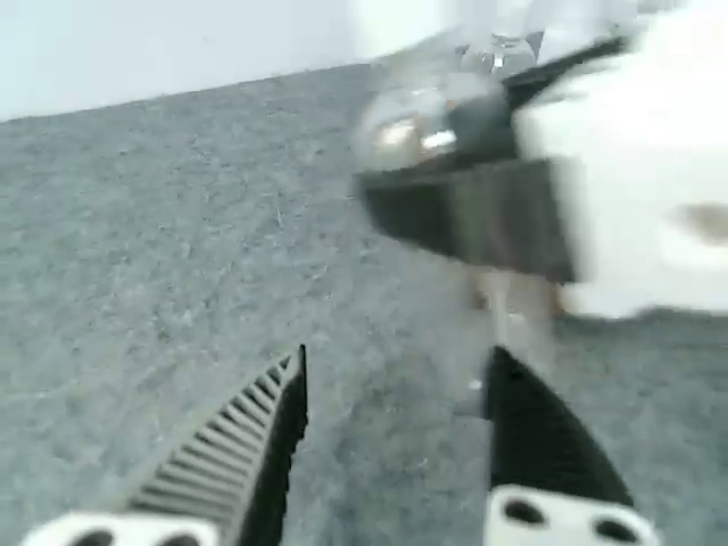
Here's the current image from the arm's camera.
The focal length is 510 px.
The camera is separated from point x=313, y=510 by 24 cm.
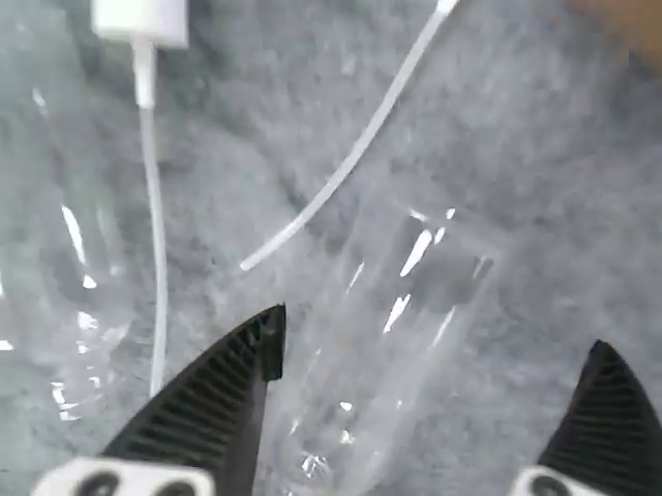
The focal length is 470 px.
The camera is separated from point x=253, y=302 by 17 cm.
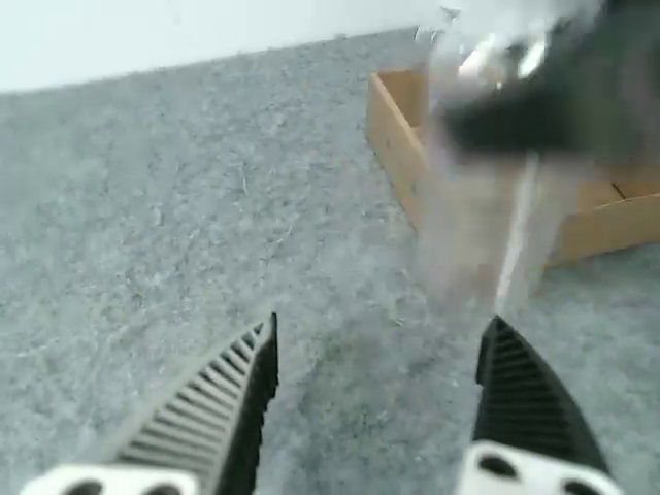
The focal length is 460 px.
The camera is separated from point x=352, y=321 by 27 cm.
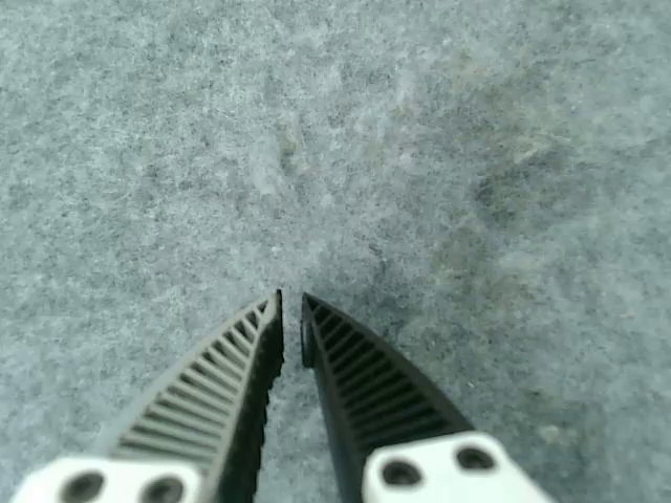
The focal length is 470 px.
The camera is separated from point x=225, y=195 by 15 cm.
